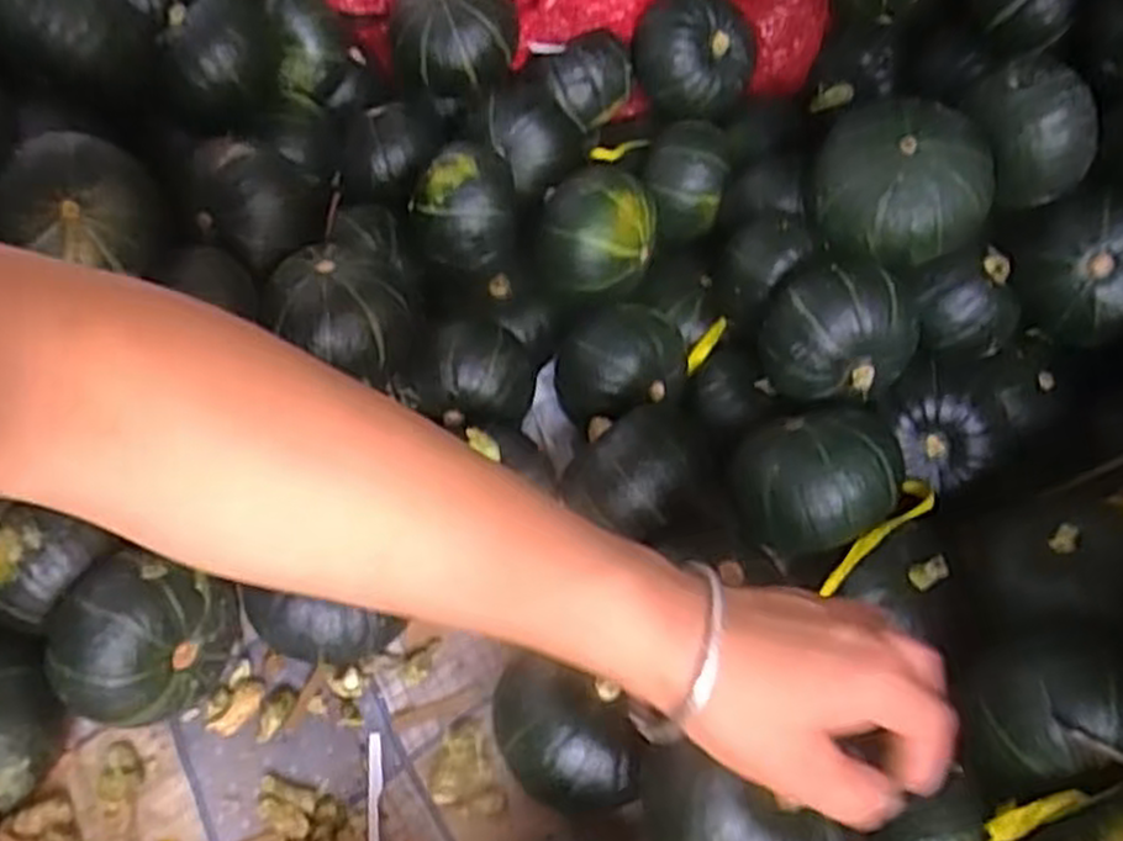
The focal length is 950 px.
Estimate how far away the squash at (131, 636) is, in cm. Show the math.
Edges: (45, 631), (242, 631)
True size ~ 9.9 cm
Size in pixels = 242 - 45 = 197 px
Depth = focal length * true size / size in pixels = 950 * 9.9 / 197 = 47.7 cm
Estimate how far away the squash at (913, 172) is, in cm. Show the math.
Edges: (810, 181), (994, 181)
True size ~ 11.2 cm
Size in pixels = 994 - 810 = 184 px
Depth = focal length * true size / size in pixels = 950 * 11.2 / 184 = 57.8 cm
